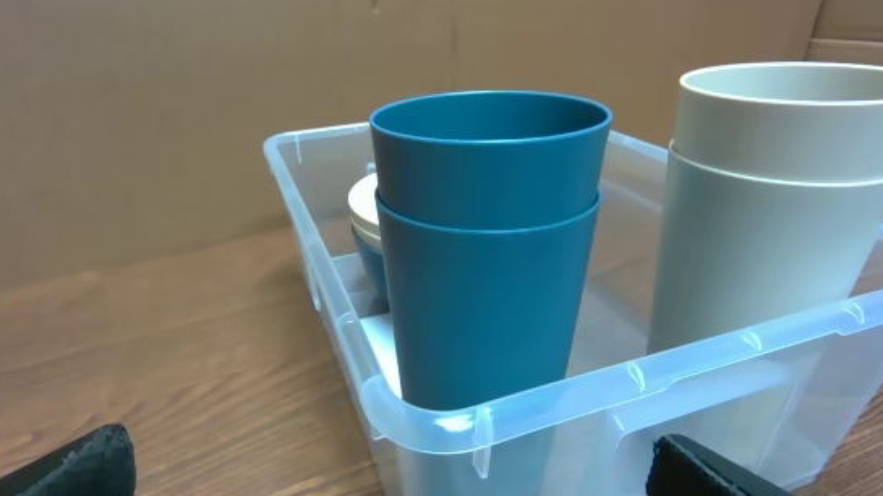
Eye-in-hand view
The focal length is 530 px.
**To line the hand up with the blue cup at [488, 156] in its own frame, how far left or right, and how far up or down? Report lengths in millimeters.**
Shift 29 mm right and 31 mm up.

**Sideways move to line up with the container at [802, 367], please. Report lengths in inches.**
7 in right or so.

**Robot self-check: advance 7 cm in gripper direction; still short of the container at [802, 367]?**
Yes

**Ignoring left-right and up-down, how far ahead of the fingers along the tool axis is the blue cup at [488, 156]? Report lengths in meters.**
That'd be 0.09 m.

